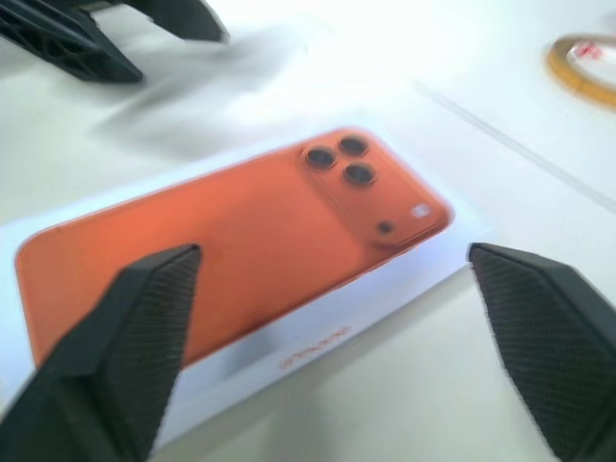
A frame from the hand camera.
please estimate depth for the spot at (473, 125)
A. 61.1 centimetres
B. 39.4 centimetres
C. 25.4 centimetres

C

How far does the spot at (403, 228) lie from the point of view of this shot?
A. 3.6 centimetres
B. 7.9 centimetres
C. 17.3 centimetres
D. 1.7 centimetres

C

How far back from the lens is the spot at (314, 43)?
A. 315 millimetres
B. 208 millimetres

A

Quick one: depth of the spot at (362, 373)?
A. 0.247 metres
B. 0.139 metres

B

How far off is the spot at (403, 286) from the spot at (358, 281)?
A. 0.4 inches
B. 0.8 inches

B

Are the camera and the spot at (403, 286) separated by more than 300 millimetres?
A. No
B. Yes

A

